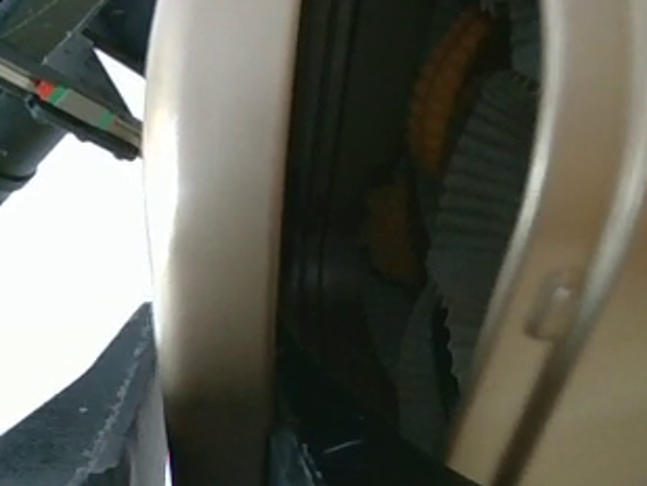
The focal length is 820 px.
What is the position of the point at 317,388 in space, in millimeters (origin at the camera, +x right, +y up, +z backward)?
(-1, -20, -110)

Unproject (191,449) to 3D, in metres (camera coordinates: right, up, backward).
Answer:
(-0.018, -0.027, -0.106)

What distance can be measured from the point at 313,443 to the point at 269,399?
0.047 ft

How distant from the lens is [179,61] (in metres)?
0.093

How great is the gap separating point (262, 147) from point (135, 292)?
0.522m

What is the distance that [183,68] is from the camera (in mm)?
93

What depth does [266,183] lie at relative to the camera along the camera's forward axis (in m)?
0.095

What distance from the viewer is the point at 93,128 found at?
0.914 ft

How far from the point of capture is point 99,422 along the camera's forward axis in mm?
95

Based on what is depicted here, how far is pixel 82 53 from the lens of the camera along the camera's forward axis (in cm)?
29.2

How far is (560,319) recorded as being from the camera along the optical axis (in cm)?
9.6

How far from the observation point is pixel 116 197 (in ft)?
1.930

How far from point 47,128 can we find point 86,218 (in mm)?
291

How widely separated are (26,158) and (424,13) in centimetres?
15.8

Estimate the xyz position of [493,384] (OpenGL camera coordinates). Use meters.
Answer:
(0.020, -0.017, -0.100)

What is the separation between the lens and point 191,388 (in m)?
0.103
